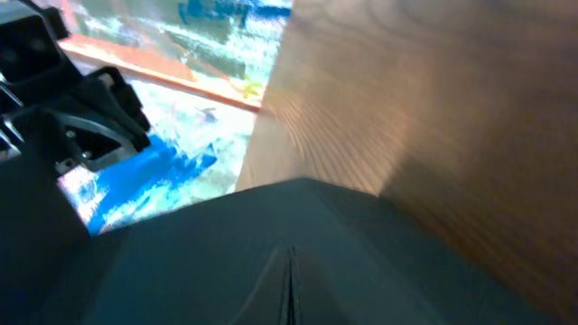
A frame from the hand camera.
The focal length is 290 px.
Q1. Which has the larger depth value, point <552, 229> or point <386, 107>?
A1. Point <386, 107>.

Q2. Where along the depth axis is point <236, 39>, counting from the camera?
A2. 35.3 inches.

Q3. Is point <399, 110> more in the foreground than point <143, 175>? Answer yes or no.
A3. Yes.

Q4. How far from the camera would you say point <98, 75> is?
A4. 10.2 inches.

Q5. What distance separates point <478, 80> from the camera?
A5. 8.1 inches.

